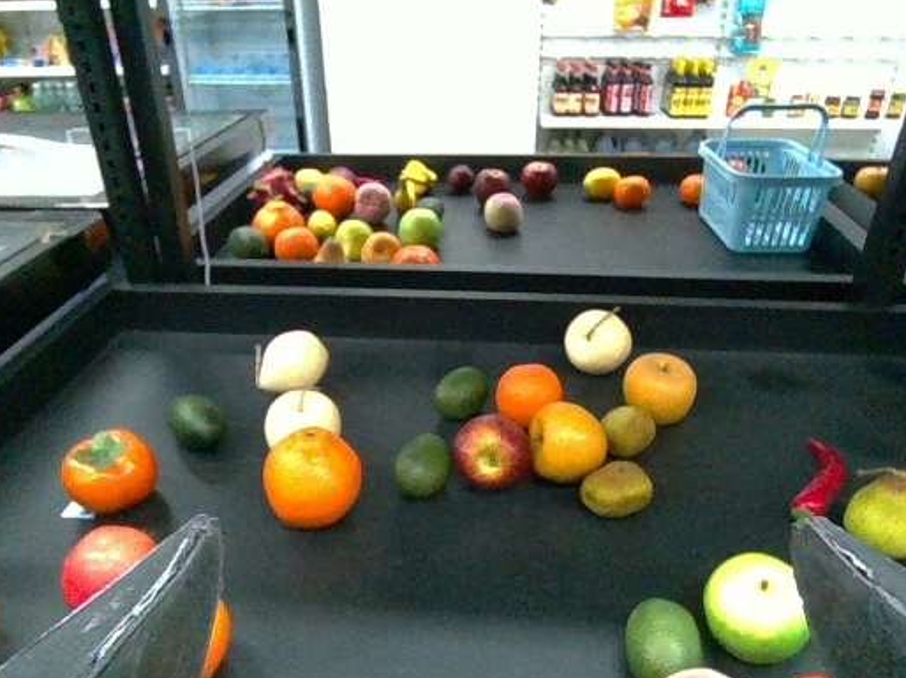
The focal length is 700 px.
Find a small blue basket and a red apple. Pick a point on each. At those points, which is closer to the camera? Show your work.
Small blue basket: pixel (764, 210), depth ~ 128.5 cm
Red apple: pixel (113, 548), depth ~ 59.3 cm
Comparison: 59.3 < 128.5
Closer: red apple
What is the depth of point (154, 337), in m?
1.067
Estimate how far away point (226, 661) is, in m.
0.571
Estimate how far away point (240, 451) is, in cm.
81.4
